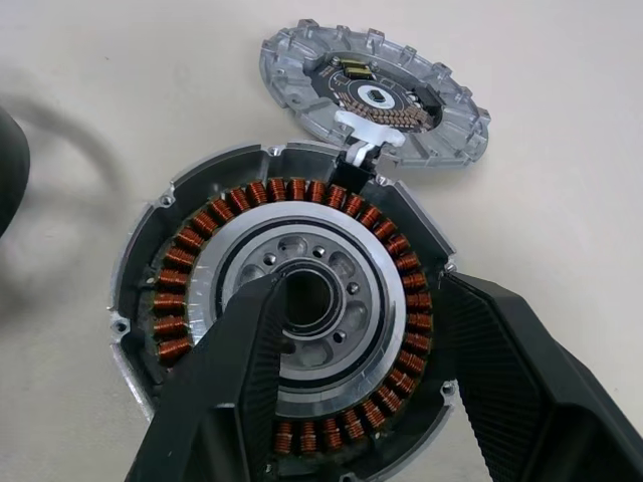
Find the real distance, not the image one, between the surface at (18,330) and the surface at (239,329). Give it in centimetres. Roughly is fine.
roughly 7 cm
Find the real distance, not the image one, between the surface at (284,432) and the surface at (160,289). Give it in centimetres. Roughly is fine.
roughly 5 cm
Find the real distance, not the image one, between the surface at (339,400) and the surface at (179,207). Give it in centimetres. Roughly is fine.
roughly 7 cm
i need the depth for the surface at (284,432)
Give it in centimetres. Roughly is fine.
Somewhere near 10 cm.
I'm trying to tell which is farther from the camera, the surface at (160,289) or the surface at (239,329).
The surface at (160,289) is further.
